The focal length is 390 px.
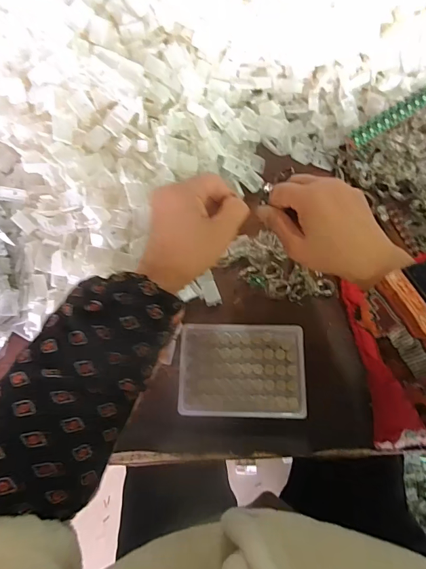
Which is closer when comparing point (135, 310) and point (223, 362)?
point (135, 310)

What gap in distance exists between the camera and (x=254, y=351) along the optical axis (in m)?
0.417

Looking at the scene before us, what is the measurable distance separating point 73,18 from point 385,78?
36.1 centimetres

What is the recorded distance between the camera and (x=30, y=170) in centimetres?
40.4

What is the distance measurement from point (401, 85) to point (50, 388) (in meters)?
0.493

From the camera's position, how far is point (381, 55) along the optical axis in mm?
473

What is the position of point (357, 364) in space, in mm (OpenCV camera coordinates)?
(156, 86, 420)

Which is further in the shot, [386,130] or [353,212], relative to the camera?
[386,130]

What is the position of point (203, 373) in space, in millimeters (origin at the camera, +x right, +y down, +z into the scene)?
(-10, 94, 411)

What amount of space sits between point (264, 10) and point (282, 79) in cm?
7.6

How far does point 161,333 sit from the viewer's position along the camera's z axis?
0.305 m

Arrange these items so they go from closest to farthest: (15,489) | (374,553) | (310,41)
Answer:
1. (15,489)
2. (374,553)
3. (310,41)

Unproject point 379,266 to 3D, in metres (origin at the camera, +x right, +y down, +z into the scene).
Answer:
(0.134, -0.015, 0.315)

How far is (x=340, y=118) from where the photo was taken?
480 millimetres

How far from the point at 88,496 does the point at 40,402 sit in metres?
0.084

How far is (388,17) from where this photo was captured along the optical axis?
0.463 meters

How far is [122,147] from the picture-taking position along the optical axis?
41.6 centimetres

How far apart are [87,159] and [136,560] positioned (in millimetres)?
358

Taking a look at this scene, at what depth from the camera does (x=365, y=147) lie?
1.473 feet

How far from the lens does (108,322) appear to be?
0.946ft

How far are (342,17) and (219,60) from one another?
0.501 ft

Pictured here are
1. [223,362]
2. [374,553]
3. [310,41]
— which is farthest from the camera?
[310,41]

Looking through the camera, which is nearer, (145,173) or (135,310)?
(135,310)
